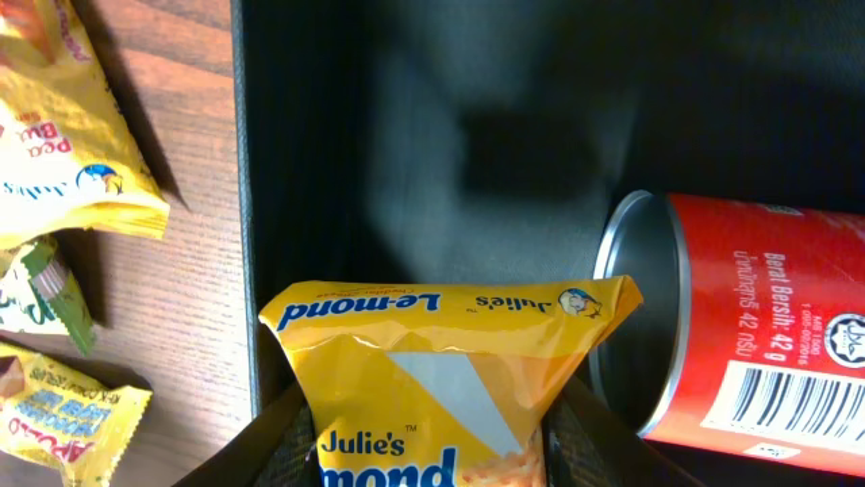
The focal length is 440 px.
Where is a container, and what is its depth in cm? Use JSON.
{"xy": [727, 372], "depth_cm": 9.2}
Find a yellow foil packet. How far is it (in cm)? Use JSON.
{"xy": [70, 418], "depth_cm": 19.4}
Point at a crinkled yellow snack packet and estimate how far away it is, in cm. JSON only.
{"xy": [434, 365], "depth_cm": 7.4}
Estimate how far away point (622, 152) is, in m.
0.145
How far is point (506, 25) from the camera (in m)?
0.138
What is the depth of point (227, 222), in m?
0.177
